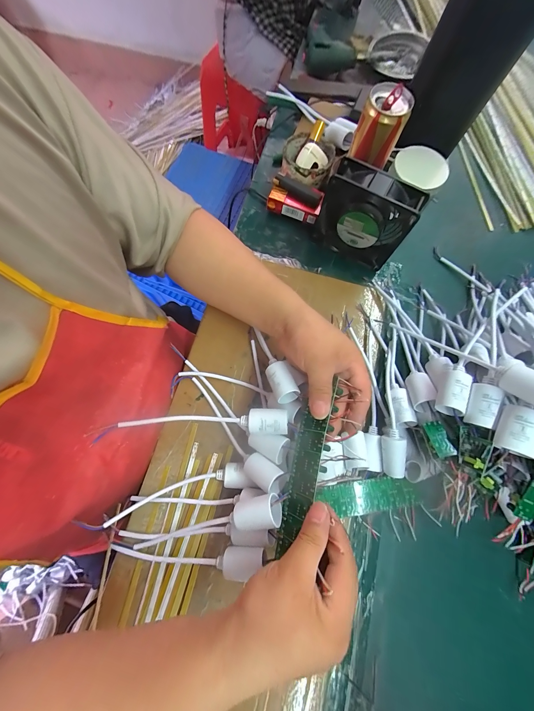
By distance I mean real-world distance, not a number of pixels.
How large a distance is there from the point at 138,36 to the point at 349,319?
64.68 inches

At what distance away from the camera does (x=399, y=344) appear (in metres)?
0.38

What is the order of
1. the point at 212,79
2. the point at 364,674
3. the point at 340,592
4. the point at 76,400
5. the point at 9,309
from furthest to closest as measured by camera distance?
the point at 212,79, the point at 364,674, the point at 76,400, the point at 340,592, the point at 9,309

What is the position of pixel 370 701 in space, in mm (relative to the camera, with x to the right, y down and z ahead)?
(110, 368, 281)

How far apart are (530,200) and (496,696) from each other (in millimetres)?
700

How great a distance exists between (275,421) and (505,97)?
74.6 centimetres

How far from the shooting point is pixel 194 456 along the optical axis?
0.34 meters

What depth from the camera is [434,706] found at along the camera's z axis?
0.28m

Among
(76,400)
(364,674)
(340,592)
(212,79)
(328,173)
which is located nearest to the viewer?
(340,592)

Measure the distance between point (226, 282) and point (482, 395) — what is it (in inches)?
11.92

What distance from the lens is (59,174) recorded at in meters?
0.19

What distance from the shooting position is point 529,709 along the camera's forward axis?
0.28m

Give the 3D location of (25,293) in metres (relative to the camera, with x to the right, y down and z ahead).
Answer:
(-0.162, -0.042, 0.178)

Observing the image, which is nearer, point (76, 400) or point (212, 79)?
point (76, 400)

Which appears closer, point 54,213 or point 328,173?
point 54,213

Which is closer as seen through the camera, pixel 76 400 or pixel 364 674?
pixel 76 400

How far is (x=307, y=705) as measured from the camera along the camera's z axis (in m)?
0.28

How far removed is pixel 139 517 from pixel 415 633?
344mm

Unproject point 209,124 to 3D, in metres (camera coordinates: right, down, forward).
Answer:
(-0.242, -0.969, 1.106)

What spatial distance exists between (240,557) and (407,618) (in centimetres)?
21.1

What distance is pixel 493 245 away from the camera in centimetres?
46.7

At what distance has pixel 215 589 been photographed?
0.30 m

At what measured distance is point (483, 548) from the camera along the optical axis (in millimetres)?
318
